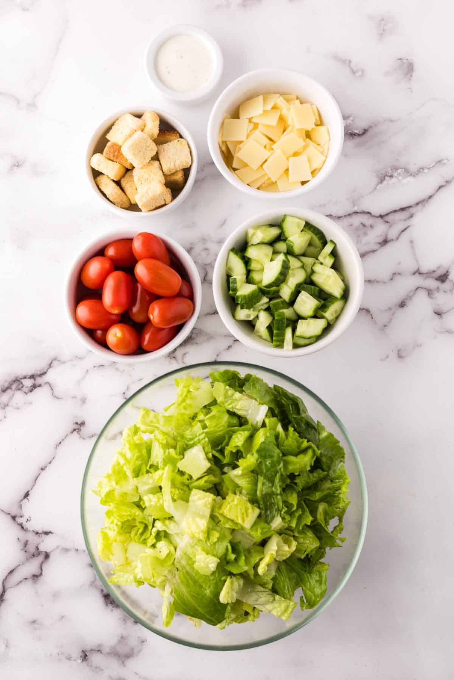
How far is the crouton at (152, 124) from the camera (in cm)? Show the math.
Edges: (150, 110), (153, 140)
Physical span ≈ 2.3 cm
Span in pixels = √((153 − 150)² + (140 − 110)²) = 30 px
Focal length ≈ 850 px
Distance = focal length × physical span ÷ span in pixels = 850 × 2.3 ÷ 30 = 65.2 cm
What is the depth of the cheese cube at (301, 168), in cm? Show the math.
Edges: (300, 155), (300, 183)
Physical span ≈ 2.1 cm
Span in pixels = 183 − 155 = 28 px
Distance = focal length × physical span ÷ span in pixels = 850 × 2.1 ÷ 28 = 63.8 cm
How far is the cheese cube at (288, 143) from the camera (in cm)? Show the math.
Edges: (294, 132), (276, 150)
Physical span ≈ 1.9 cm
Span in pixels = √((294 − 276)² + (150 − 132)²) = 25 px
Distance = focal length × physical span ÷ span in pixels = 850 × 1.9 ÷ 25 = 64.6 cm
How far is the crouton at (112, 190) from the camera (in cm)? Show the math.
Edges: (97, 176), (128, 208)
Physical span ≈ 3.3 cm
Span in pixels = √((128 − 97)² + (208 − 176)²) = 45 px
Distance = focal length × physical span ÷ span in pixels = 850 × 3.3 ÷ 45 = 62.3 cm
